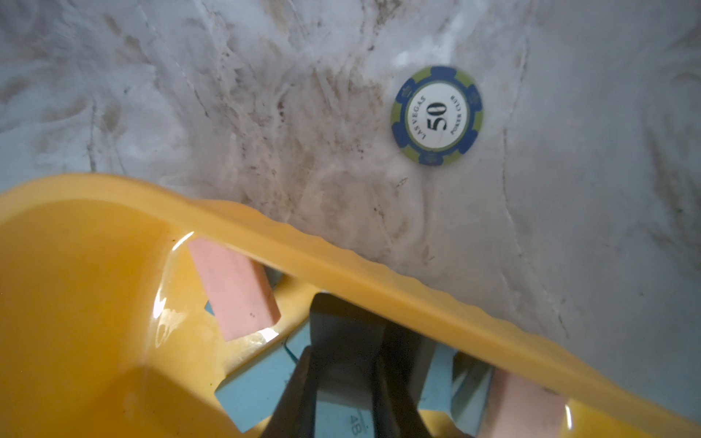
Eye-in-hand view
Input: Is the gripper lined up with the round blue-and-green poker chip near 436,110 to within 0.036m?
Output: No
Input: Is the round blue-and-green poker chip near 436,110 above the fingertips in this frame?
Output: Yes
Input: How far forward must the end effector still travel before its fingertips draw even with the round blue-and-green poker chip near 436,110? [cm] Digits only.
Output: 5.5
